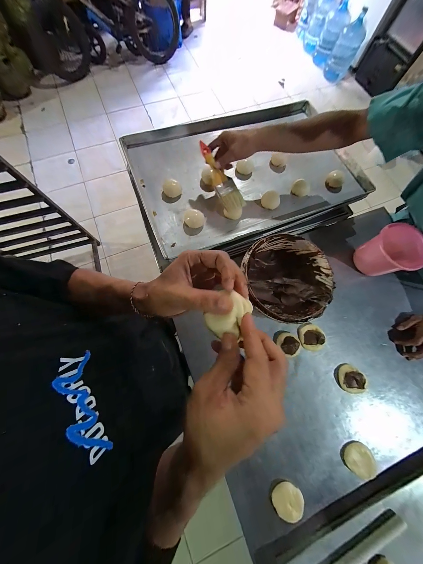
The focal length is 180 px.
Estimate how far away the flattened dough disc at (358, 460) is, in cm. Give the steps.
Edges: (344, 444), (375, 477)
Real size: about 11.6 cm
Apparent size = sqrt((375 - 344)^2 + (477 - 444)^2) = 45 px
Depth = focal length * real size / apparent size = 180 * 11.6 / 45 = 46.4 cm
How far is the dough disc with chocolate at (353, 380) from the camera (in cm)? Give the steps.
Edges: (349, 364), (349, 393)
Real size: about 8.4 cm
Apparent size = 393 - 364 = 29 px
Depth = focal length * real size / apparent size = 180 * 8.4 / 29 = 52.1 cm
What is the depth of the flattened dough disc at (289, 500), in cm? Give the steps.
Edges: (287, 481), (287, 523)
Real size: about 10.2 cm
Apparent size = 523 - 481 = 42 px
Depth = focal length * real size / apparent size = 180 * 10.2 / 42 = 43.7 cm
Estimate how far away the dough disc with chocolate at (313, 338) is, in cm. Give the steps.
Edges: (297, 336), (325, 336)
Real size: about 8.5 cm
Apparent size = 325 - 297 = 28 px
Depth = focal length * real size / apparent size = 180 * 8.5 / 28 = 54.6 cm
